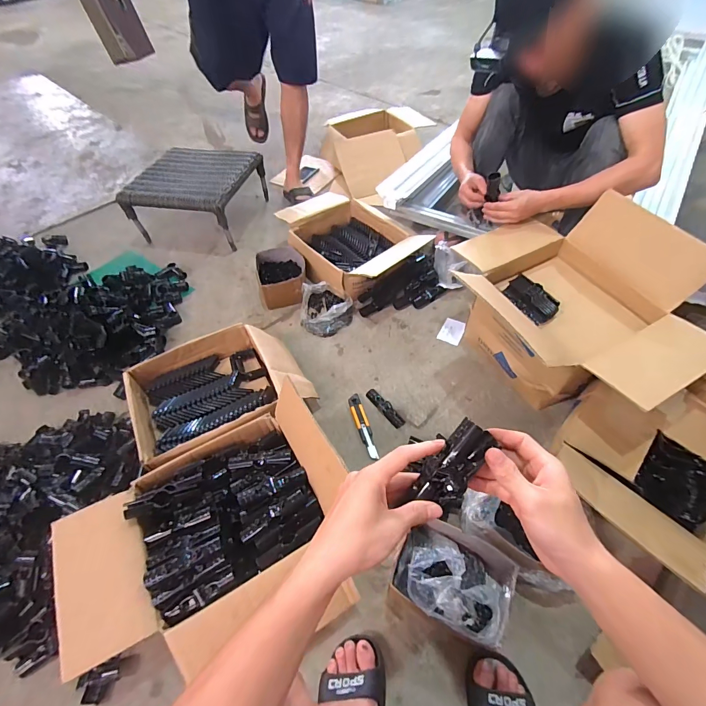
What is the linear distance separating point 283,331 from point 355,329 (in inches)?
8.87

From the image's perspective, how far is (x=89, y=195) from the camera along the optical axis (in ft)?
5.91

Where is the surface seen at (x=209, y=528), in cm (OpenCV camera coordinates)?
(-26.2, 32.3, 68.1)

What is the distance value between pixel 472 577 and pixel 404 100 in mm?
2444

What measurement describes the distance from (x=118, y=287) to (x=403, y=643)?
4.141 feet

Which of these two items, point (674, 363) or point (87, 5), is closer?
point (674, 363)

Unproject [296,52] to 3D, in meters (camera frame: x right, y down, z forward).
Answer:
(-0.192, -1.037, 1.311)

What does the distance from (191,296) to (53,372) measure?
1.478 feet

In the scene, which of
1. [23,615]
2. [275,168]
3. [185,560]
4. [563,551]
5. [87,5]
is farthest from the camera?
[275,168]

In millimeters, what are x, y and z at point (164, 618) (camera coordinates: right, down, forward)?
(-309, 439, 611)

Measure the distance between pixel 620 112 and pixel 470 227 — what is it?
455 millimetres

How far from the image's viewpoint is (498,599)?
67.2 centimetres

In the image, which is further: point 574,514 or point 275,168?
point 275,168

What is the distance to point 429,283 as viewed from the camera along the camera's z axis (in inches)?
48.18

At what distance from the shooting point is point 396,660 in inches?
26.18

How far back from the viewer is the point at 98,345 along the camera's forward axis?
1.08 metres

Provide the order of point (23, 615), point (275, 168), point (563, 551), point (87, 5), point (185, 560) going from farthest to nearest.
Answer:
point (275, 168) > point (87, 5) > point (23, 615) > point (185, 560) > point (563, 551)

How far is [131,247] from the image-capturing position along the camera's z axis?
1.49 meters

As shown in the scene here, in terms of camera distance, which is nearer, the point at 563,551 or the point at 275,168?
the point at 563,551

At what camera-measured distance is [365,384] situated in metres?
1.04

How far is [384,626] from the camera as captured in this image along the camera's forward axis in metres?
0.69

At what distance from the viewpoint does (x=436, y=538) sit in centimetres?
72.8

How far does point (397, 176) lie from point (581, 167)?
0.57 m
